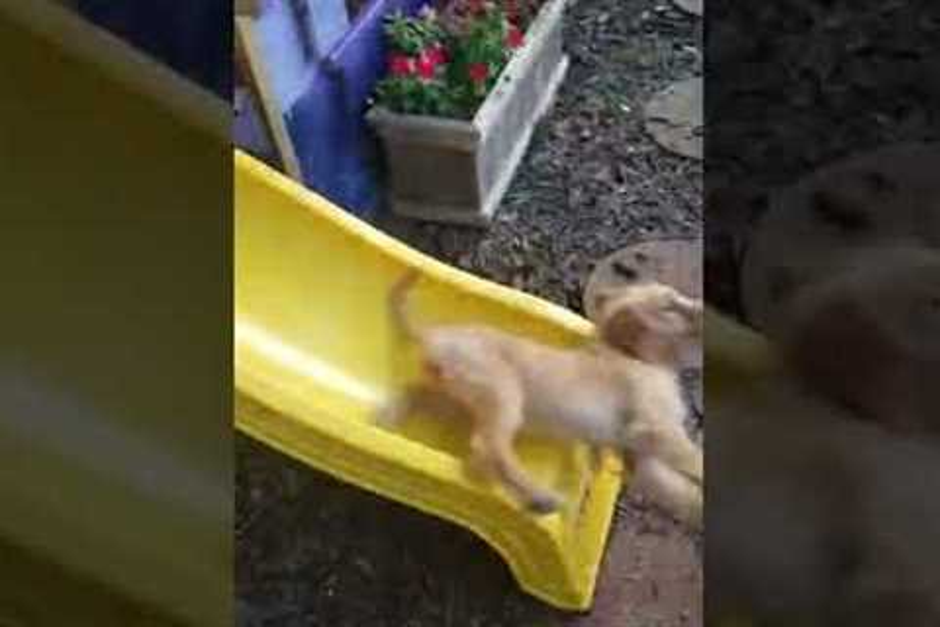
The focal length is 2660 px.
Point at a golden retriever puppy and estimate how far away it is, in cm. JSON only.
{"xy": [568, 390], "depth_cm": 373.8}
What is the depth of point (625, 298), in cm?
374.5
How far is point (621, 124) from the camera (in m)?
3.784
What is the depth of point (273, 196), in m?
3.875
